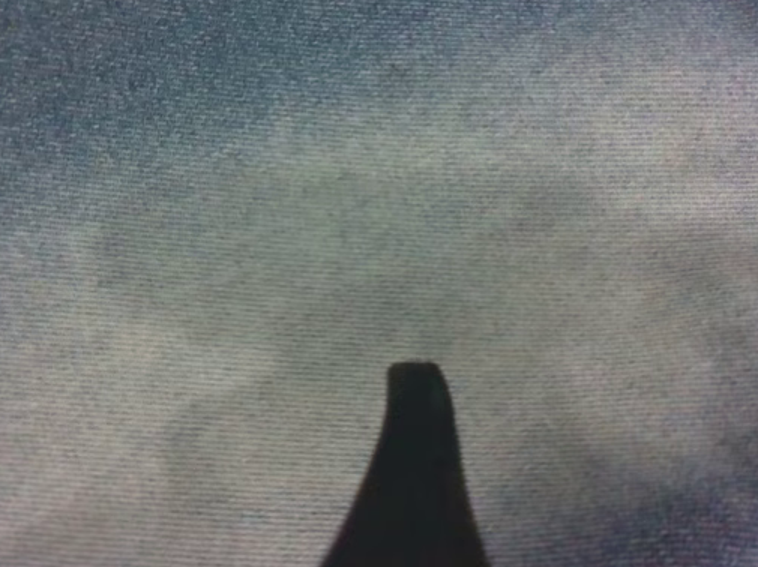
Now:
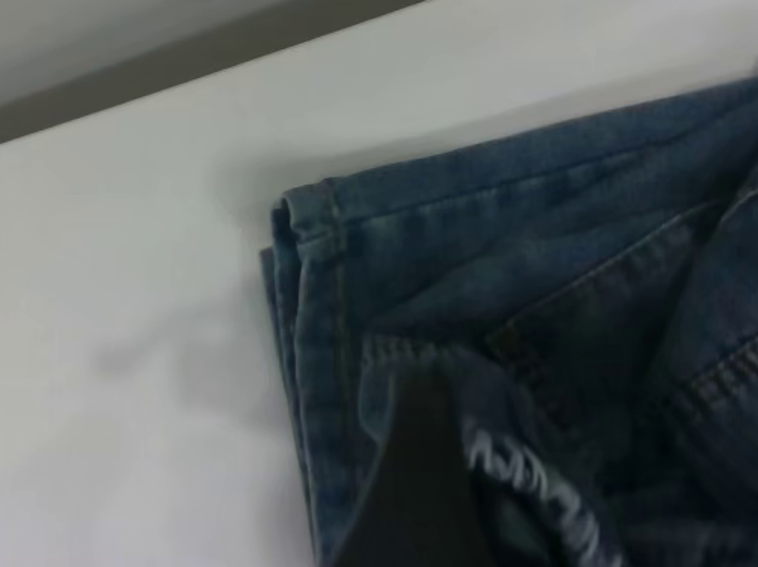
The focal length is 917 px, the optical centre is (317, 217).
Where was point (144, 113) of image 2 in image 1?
out of view
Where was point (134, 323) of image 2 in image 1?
out of view
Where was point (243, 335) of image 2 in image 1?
out of view
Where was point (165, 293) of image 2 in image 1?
out of view
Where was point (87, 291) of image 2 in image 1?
out of view
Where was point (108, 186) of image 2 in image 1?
out of view
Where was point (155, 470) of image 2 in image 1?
out of view
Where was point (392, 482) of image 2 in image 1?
on the gripper
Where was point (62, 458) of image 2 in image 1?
out of view
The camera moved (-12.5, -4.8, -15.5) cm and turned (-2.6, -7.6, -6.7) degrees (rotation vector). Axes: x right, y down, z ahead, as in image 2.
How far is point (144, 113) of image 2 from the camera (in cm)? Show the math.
In image 1: out of view, so can't triangulate
Depth ≈ 32.9 cm
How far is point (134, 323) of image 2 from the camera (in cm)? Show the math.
In image 1: out of view, so can't triangulate
Depth ≈ 32.2 cm
